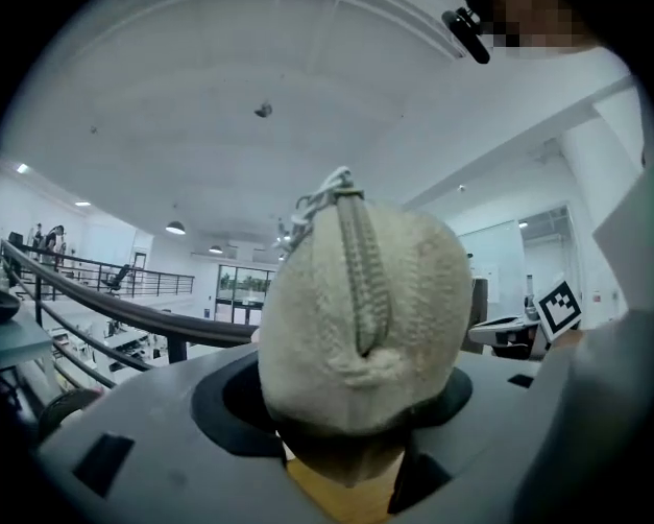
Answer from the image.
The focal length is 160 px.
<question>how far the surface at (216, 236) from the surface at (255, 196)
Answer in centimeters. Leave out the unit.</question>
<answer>272.9</answer>
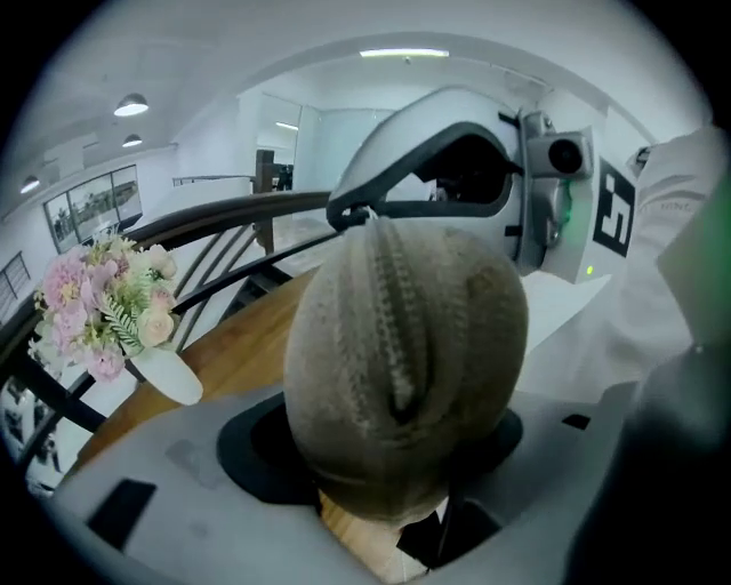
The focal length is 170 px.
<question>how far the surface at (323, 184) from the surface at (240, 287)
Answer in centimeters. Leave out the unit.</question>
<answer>256.0</answer>
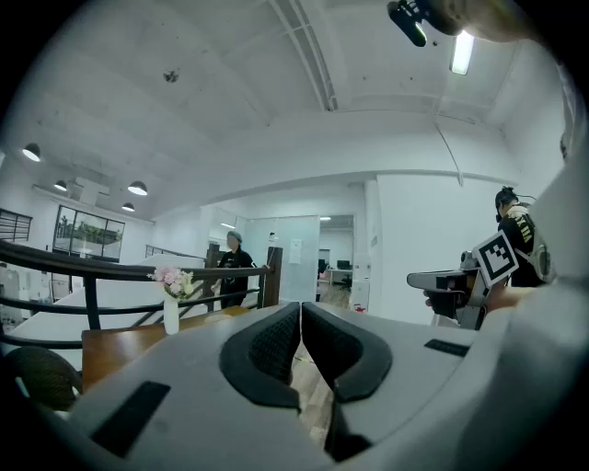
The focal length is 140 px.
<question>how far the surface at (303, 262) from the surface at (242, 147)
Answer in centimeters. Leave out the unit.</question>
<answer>295.4</answer>
